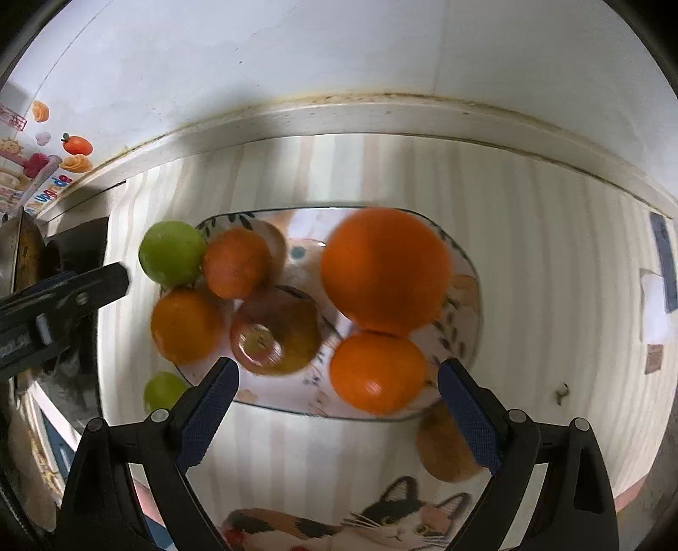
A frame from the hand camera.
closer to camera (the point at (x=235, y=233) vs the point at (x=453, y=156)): The point at (x=235, y=233)
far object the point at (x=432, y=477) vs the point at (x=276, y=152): The point at (x=276, y=152)
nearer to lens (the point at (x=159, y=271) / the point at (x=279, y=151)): The point at (x=159, y=271)
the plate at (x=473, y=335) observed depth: 16.7 centimeters
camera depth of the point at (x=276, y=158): 23.6 centimeters
